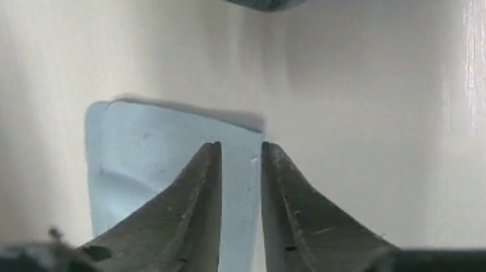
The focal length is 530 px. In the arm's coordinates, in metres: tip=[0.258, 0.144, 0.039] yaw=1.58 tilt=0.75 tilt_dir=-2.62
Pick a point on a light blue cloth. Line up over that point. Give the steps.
Light blue cloth: pixel (139, 143)
Going straight down, the gripper lands at: (267, 134)
Gap right in the picture ≈ -0.048 m
Gap up in the picture ≈ -0.010 m
Picture right, in the arm's axes = (cos(yaw), sin(yaw)) = (cos(1.58), sin(1.58)) = (-0.009, 1.000)
Picture up, in the arm's axes = (-sin(yaw), cos(yaw)) = (-1.000, -0.009)
Move = gap right × picture right + gap up × picture up = -0.048 × (-0.009, 1.000) + (-0.010) × (-1.000, -0.009) = (0.010, -0.048) m
Goal = tip + move = (0.258, 0.144) + (0.010, -0.048) = (0.268, 0.096) m
Length of the move = √(0.010² + (-0.048)²) = 0.049 m
Lined up to begin with (within 0.02 m)? 0.049 ≥ 0.02, so no
